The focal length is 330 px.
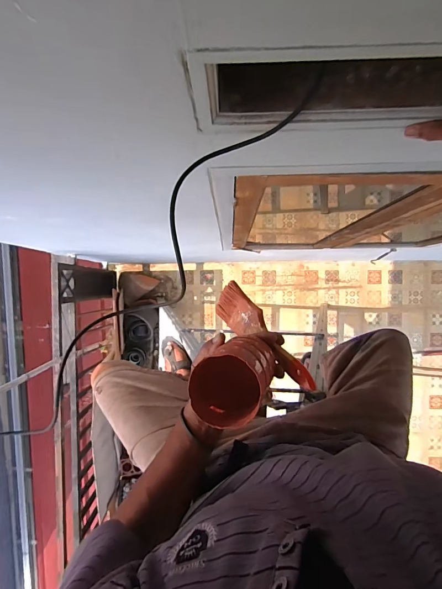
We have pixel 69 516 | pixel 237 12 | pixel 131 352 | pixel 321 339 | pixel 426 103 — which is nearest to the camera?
pixel 426 103

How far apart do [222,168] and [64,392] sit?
5.733 ft

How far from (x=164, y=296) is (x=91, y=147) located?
152.6cm

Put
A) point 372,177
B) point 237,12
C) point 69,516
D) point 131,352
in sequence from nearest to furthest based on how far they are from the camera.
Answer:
point 237,12, point 372,177, point 69,516, point 131,352

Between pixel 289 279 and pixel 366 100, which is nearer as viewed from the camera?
pixel 366 100

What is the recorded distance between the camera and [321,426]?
0.564 m

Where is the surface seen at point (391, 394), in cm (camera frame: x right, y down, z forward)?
(34.0, 19.8, 64.8)

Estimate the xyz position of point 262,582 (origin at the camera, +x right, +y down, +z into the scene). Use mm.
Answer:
(27, 188, 214)

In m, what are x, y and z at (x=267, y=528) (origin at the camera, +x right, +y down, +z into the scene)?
(0.038, 0.188, 0.262)

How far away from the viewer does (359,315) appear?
2.555 meters

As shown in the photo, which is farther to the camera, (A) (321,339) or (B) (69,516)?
(B) (69,516)

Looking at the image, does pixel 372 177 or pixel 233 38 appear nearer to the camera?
pixel 233 38

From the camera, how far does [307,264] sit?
255.4cm

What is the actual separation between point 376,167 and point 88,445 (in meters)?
2.129

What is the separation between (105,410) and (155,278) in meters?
1.905

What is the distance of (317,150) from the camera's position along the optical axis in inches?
23.76

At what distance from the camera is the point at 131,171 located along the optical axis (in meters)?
1.221

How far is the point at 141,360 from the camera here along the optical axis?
7.766 ft

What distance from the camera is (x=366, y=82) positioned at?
404mm

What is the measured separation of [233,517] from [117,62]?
1.204 metres

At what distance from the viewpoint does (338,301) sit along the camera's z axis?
2.572 m

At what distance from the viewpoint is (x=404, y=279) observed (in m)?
2.530

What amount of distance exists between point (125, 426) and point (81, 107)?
3.246 feet
